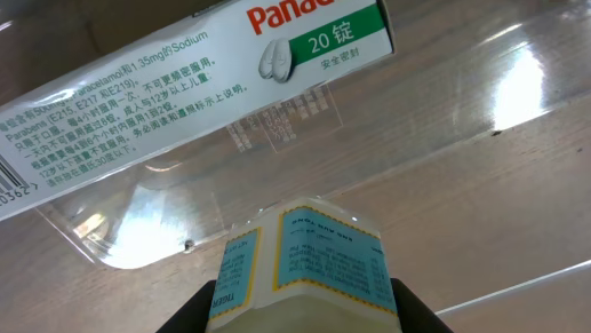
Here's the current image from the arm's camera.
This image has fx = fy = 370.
The spot at 238,264 lies at roughly 0.081 m from the camera.
Given the spot at 0,207 and the spot at 574,117, the farther one from the lens is the spot at 574,117.
Measured point to point, the spot at 77,36 and the spot at 412,230 are 0.163 m apart.
distance from the spot at 173,220 to the spot at 489,40 is roughly 0.151 m
The depth at the spot at 173,220 is 0.170 m.
Measured in 3D, the distance from the spot at 0,207 to the spot at 574,117 is 0.207 m.
Depth-wise, the spot at 412,230 exceeds the spot at 77,36 by 0.057 m.
The z-distance from the camera to the spot at 489,40 is 0.136 m.
